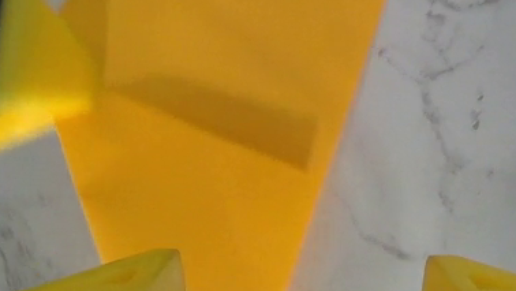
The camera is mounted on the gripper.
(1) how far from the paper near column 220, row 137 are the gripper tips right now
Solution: Roughly 3.6in.
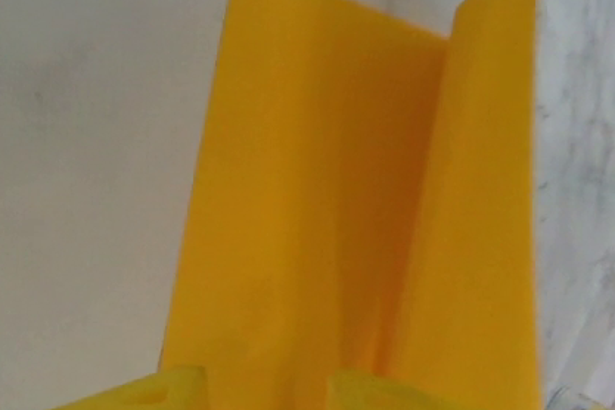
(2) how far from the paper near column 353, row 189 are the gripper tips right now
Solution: Roughly 2.9in.
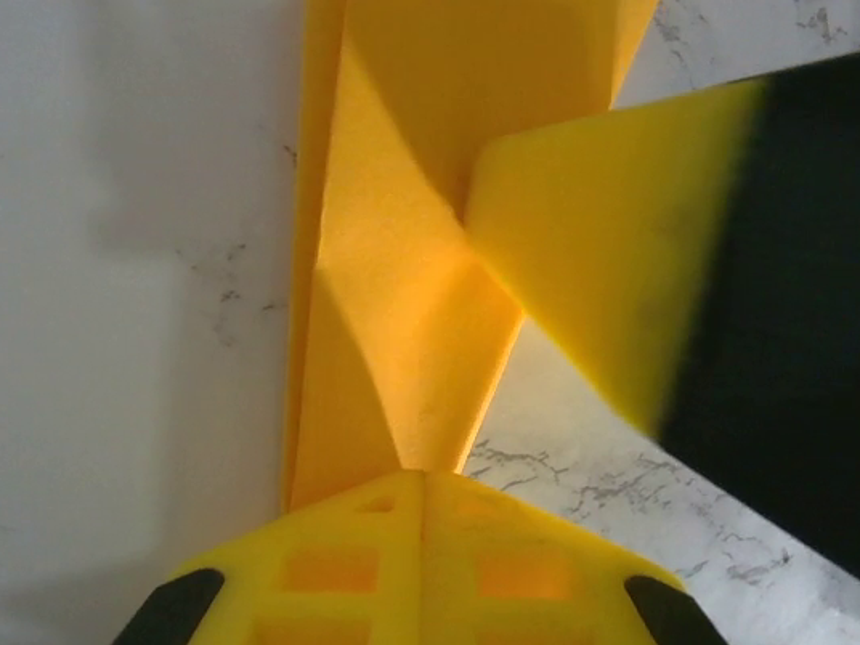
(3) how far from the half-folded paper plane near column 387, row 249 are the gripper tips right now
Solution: Roughly 1.6in.
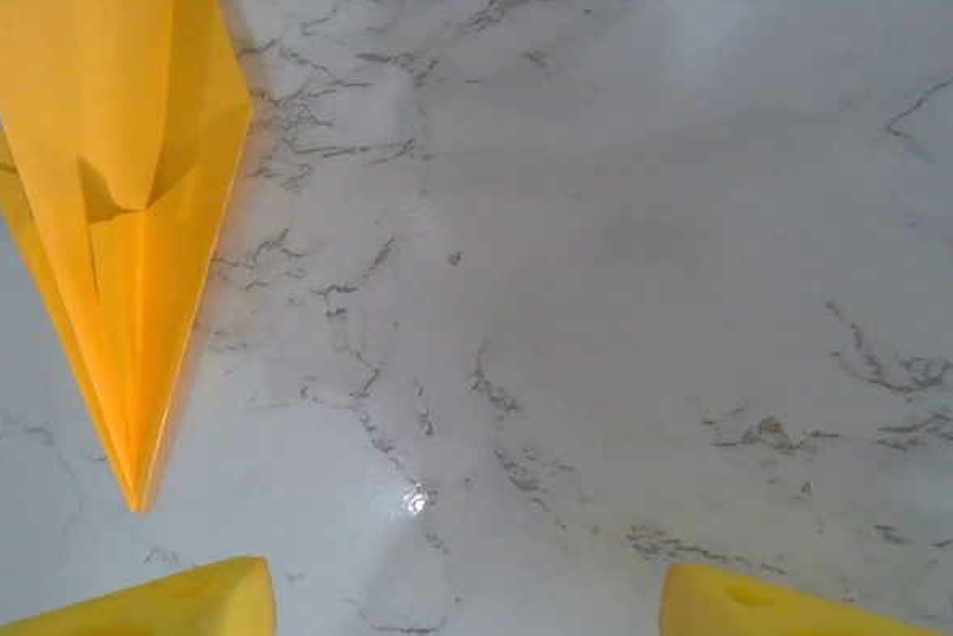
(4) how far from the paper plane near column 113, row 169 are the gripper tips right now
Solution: Roughly 7.4in.
